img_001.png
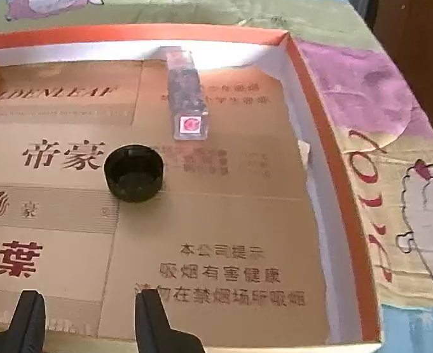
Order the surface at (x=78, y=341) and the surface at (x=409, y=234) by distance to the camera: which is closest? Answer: The surface at (x=78, y=341)
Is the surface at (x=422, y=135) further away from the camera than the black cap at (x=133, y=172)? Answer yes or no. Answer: Yes
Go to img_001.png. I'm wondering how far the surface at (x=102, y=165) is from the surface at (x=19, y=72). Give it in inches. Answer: Approx. 5.4 inches
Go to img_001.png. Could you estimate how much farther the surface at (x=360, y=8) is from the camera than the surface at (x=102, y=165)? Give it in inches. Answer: Approx. 37.7 inches
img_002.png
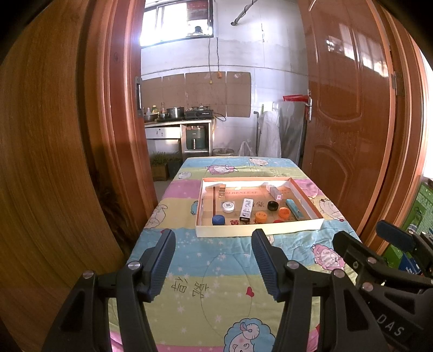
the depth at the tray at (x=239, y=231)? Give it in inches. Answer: Approx. 13.2 inches
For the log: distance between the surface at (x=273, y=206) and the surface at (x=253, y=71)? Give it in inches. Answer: Approx. 86.3 inches
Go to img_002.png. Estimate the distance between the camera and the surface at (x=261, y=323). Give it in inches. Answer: Approx. 6.9 inches
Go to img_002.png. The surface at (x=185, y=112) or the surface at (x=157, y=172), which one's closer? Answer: The surface at (x=185, y=112)
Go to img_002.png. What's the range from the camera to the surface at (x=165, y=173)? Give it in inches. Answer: Approx. 80.6 inches
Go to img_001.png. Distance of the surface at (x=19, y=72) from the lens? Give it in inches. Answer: Approx. 10.9 inches
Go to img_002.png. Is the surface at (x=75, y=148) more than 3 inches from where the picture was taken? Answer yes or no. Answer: Yes
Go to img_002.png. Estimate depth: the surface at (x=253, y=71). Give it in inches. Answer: Approx. 71.0 inches
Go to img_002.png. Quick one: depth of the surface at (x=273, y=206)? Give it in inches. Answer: Approx. 16.2 inches
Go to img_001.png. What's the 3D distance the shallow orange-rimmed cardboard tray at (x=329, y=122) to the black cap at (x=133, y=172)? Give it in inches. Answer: Approx. 4.4 inches
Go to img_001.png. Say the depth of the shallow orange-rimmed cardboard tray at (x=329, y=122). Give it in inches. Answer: Approx. 8.3 inches
